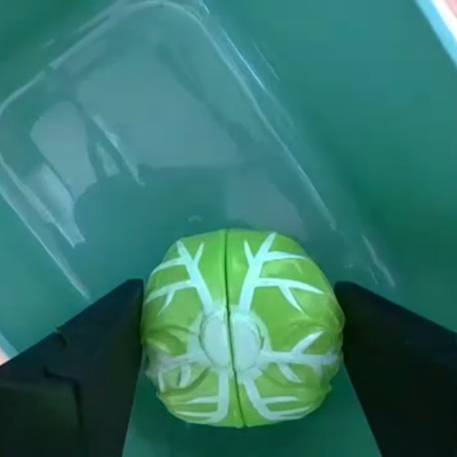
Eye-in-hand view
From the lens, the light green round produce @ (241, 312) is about 3.4 inches away.
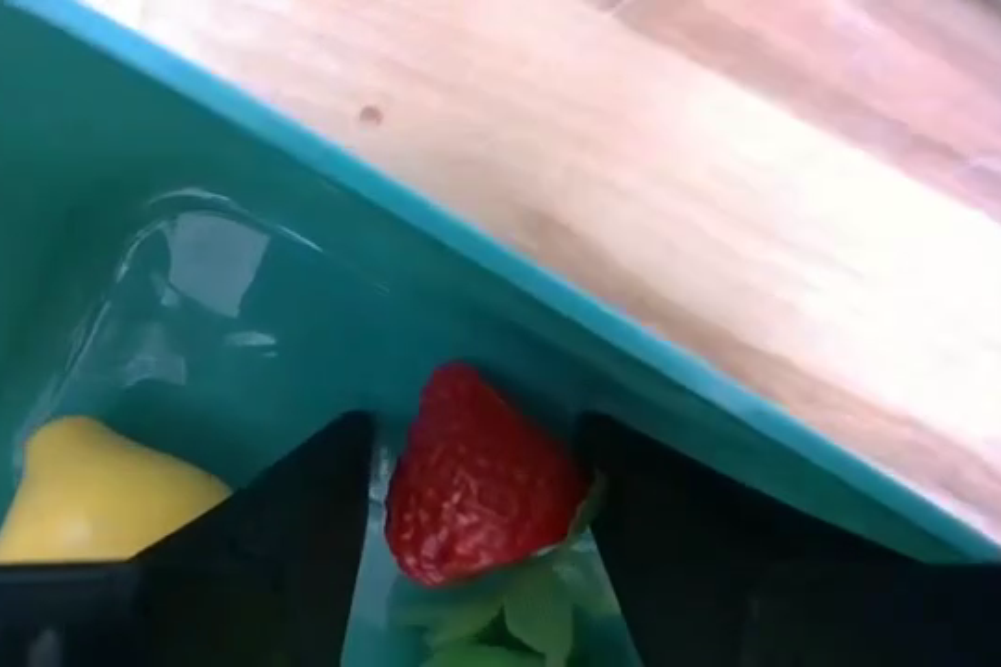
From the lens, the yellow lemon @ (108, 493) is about 3.3 inches away.
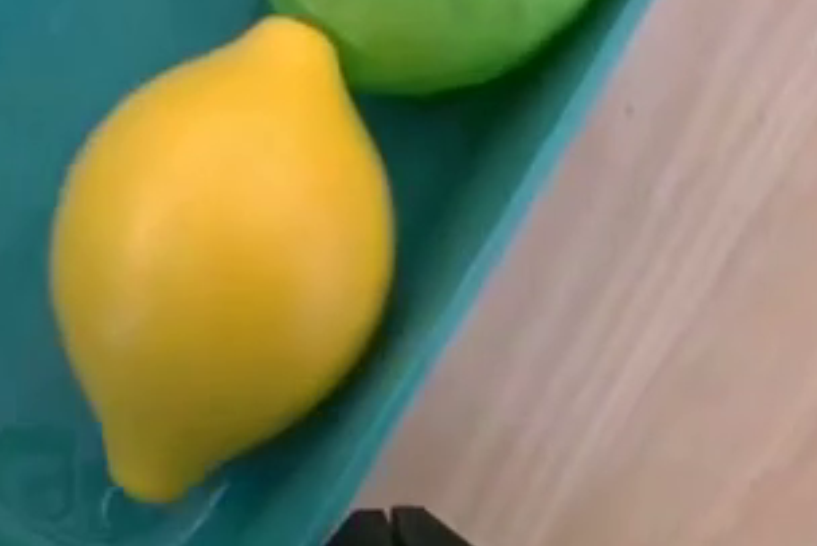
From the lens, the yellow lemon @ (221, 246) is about 4.4 inches away.
